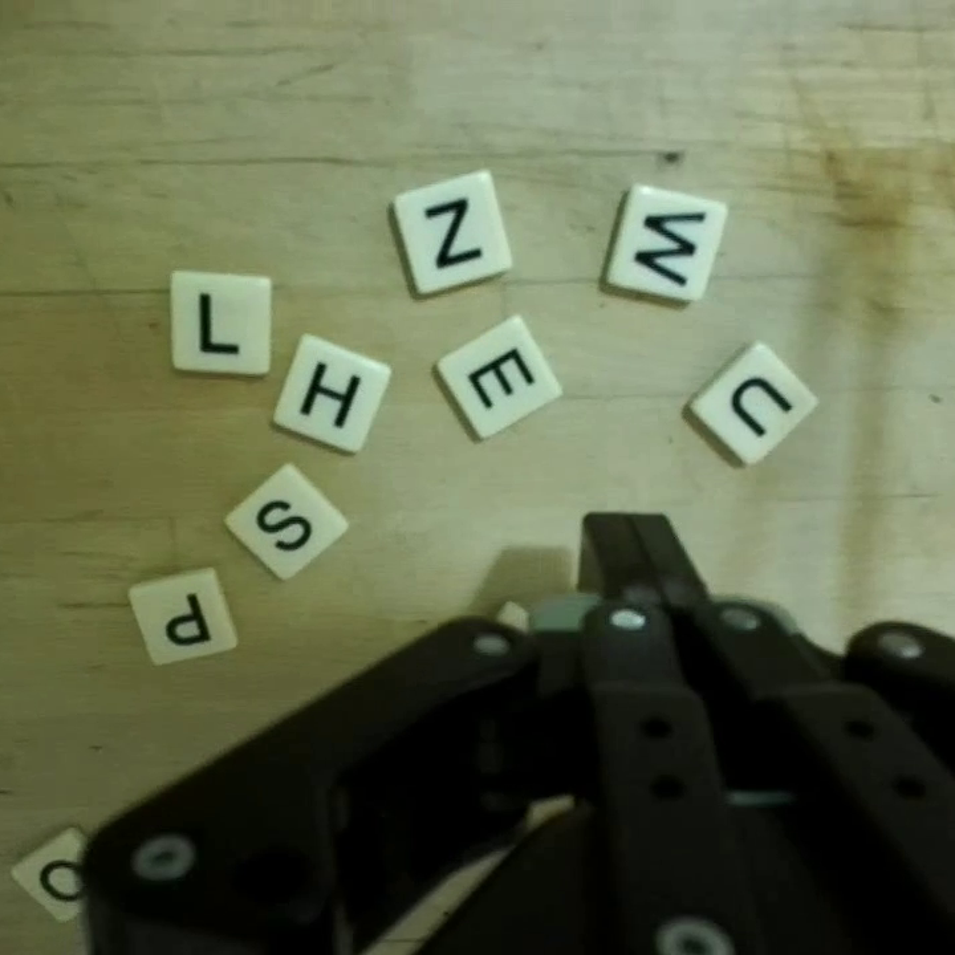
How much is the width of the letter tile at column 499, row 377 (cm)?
2.0 centimeters

